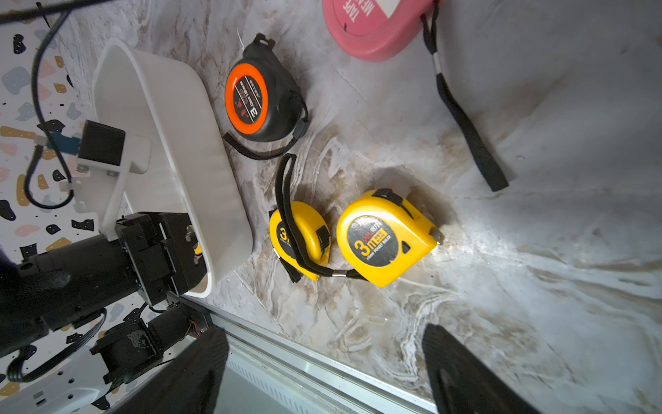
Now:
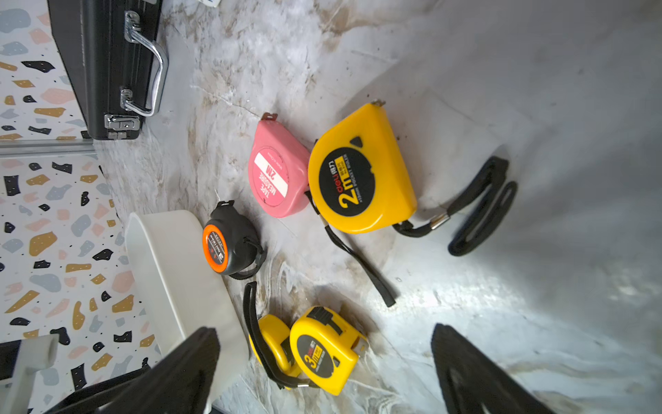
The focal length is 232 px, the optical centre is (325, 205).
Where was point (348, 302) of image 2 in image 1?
[423, 188]
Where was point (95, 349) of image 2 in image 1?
[49, 231]
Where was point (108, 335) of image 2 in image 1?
[65, 219]
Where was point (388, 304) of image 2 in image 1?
[494, 188]
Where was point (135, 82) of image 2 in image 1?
out of view
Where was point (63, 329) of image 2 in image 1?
[5, 202]
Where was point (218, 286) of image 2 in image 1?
[223, 165]
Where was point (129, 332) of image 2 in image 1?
[91, 221]
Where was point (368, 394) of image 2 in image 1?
[410, 291]
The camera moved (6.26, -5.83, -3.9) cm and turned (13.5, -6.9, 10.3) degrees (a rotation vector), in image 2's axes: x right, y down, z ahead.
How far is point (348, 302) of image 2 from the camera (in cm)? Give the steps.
In image 1: (423, 188)
Lens distortion: small
With the camera's turn undone = (423, 188) rotated by (-13.5, 6.9, -10.3) degrees = (458, 222)
Disparity in x = 458 - 348 = 110 px
Pixels from centre = 458 - 325 = 133 px
Depth = (focal length * move right - pixels from centre * move ahead) / disparity = (232 * 6.26 - 133 * (-3.9)) / 110 = (1452.32 - (-518.7)) / 110 = 1971.02 / 110 = 17.9 cm
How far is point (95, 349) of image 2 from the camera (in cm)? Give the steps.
In image 1: (49, 231)
Lens distortion: small, but non-square pixels can throw off triangulation
Depth ≈ 62.6 cm
